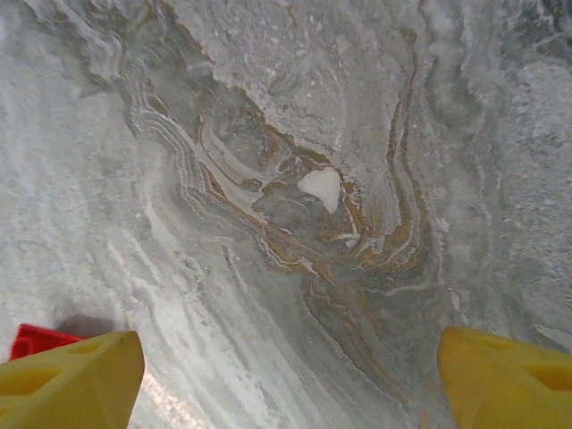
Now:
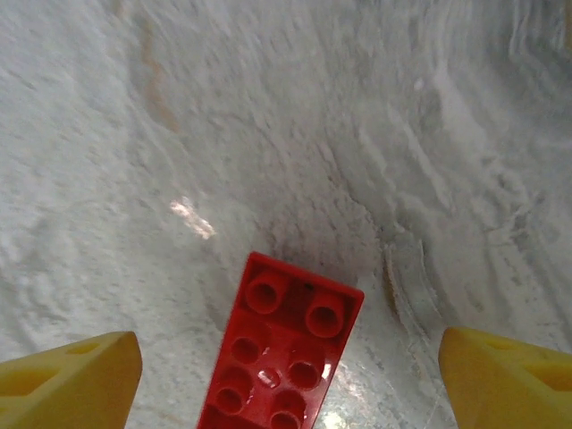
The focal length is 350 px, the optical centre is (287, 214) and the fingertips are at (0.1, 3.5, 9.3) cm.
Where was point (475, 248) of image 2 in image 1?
[178, 306]
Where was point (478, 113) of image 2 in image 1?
[170, 227]
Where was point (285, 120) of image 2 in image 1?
[65, 241]
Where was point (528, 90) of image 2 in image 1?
[193, 213]
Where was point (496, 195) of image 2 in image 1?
[185, 272]
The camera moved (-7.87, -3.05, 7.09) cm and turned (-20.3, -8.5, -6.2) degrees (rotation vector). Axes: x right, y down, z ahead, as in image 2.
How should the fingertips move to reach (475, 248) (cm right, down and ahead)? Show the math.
In image 1: (178, 306)
Lens distortion: small
With the camera's turn undone = (178, 306) rotated by (20.3, 8.5, 6.2) degrees = (233, 170)
Disparity in x = 233 - 475 = -242 px
Pixels from centre = 233 - 287 = -54 px
Depth = (focal length * move right - pixels from centre * move ahead) / disparity = (350 * (-7.87) - (-54) * 7.09) / (-242) = (-2754.5 - (-382.86)) / (-242) = -2371.64 / (-242) = 9.8 cm
Right of the camera = (x - centre x) * depth / focal length = (475 - 287) * 9.8 / 350 = 5.3 cm
Down from the camera = (y - centre y) * depth / focal length = (248 - 214) * 9.8 / 350 = 1.0 cm
From the fingertips = (right, down, depth) - fingertips = (5.3, 1.0, 9.8) - (0.1, 3.5, 9.3) = (5.2, -2.5, 0.5) cm
Would the fingertips close on that exact spot? no
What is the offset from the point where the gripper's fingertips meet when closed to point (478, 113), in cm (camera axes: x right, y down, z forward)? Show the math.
In image 1: (170, 227)
Lens distortion: small
With the camera's turn undone = (170, 227) rotated by (20.3, 8.5, 6.2) degrees = (227, 91)
Disparity in x = 227 - 478 = -251 px
Pixels from centre = 227 - 287 = -60 px
Depth = (focal length * move right - pixels from centre * move ahead) / disparity = (350 * (-7.87) - (-60) * 7.09) / (-251) = (-2754.5 - (-425.4)) / (-251) = -2329.1 / (-251) = 9.3 cm
Right of the camera = (x - centre x) * depth / focal length = (478 - 287) * 9.3 / 350 = 5.1 cm
Down from the camera = (y - centre y) * depth / focal length = (113 - 214) * 9.3 / 350 = -2.7 cm
From the fingertips = (right, down, depth) - fingertips = (5.1, -2.7, 9.3) - (0.1, 3.5, 9.3) = (5.0, -6.2, 0.0) cm
Would the fingertips close on that exact spot? no
